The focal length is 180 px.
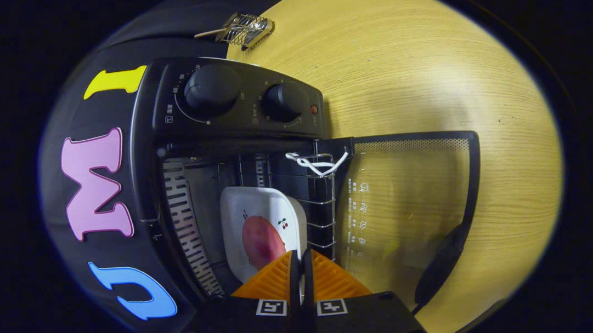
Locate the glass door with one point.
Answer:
(414, 194)

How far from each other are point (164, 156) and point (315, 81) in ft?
0.651

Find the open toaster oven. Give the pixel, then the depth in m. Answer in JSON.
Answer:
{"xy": [233, 139], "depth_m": 0.117}

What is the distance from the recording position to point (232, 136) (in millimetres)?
114

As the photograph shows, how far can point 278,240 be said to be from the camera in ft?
0.549

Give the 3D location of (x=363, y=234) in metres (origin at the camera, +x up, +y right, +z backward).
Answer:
(-0.088, 0.077, -0.182)

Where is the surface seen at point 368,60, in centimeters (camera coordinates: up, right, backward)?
(13.9, 7.7, -15.6)

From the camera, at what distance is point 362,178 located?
0.180 meters

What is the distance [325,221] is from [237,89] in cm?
15.2

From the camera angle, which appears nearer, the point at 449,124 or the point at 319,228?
the point at 449,124

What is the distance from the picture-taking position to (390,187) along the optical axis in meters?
0.161

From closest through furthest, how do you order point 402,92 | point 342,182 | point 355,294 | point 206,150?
point 355,294
point 206,150
point 402,92
point 342,182

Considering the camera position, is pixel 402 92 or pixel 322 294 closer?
pixel 322 294

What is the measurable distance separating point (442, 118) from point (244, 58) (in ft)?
1.318

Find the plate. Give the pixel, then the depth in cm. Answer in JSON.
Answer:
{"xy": [255, 206], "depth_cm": 19.5}

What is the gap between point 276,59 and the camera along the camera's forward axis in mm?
254

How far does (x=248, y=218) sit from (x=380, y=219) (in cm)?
15.5

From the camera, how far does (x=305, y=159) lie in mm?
158

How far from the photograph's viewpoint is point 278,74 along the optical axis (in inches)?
5.47

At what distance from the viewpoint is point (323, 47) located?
0.622 feet

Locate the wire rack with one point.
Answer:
(321,206)

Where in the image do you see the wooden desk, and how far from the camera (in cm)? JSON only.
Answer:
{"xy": [414, 74], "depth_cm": 12.6}
